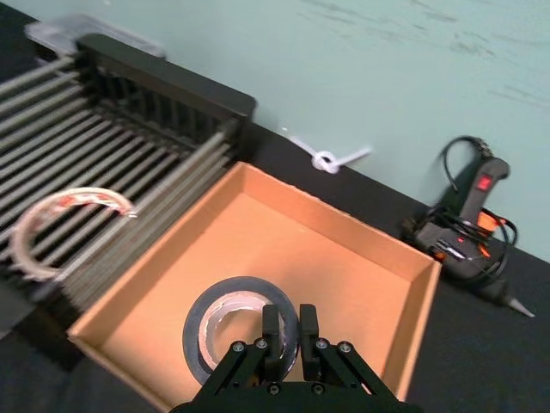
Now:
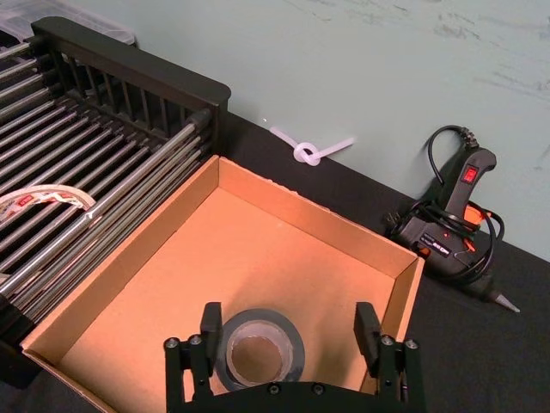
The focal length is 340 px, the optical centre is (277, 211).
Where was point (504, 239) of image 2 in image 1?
[517, 246]
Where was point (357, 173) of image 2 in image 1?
[373, 180]
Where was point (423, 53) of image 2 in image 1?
[439, 68]
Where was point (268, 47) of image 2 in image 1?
[291, 61]
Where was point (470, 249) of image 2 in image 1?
[484, 255]
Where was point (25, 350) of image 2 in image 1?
[74, 335]
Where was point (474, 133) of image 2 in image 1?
[488, 144]
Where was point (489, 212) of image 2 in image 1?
[503, 219]
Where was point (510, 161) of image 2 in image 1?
[523, 170]
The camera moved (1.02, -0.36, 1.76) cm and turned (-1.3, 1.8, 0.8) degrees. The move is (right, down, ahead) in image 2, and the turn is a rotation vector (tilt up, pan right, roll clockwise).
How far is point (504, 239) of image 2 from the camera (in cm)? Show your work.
Same point in image 1: (517, 246)
Lens distortion: small
Corrected for the turn = (517, 246) rotated by (1.3, -1.8, -0.8) degrees = (501, 234)
Disparity in y = 234 − 239 = -5 px, too small to triangulate
Estimated depth ≈ 34.3 cm
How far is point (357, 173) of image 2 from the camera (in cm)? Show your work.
Same point in image 1: (373, 180)
Lens distortion: small
Corrected for the turn = (373, 180) rotated by (1.3, -1.8, -0.8) degrees = (361, 171)
Disparity in x = 361 − 357 = 4 px, too small to triangulate
Estimated depth ≈ 37.9 cm
